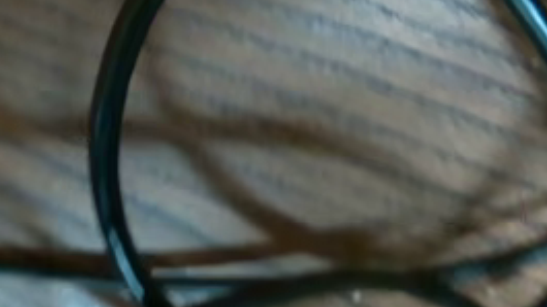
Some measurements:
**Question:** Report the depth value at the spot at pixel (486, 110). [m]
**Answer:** 0.134 meters.

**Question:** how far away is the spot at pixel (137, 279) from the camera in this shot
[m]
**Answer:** 0.135 meters.

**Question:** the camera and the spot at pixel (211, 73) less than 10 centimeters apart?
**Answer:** No.

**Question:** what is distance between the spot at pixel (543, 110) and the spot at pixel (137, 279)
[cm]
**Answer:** 8.6 centimeters.

